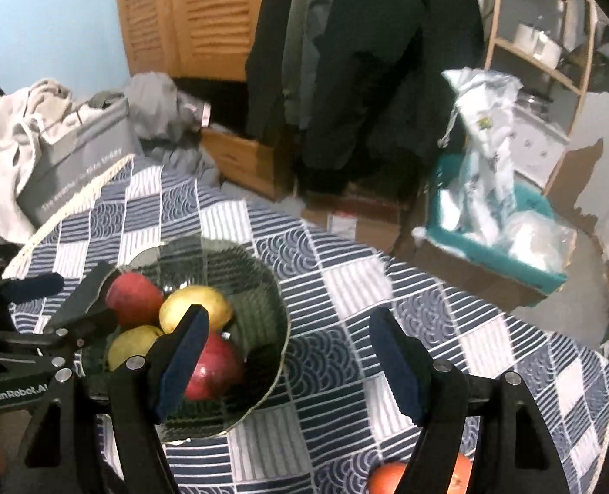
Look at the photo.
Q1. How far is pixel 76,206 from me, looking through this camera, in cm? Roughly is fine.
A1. ~38 cm

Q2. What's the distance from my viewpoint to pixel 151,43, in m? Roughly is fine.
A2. ~0.64 m

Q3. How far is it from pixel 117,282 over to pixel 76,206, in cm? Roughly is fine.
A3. ~29 cm

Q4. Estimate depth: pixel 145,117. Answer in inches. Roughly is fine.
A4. ~24 in

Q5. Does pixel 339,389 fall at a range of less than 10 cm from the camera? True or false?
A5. false

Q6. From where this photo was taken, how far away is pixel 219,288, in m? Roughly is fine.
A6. ~0.33 m

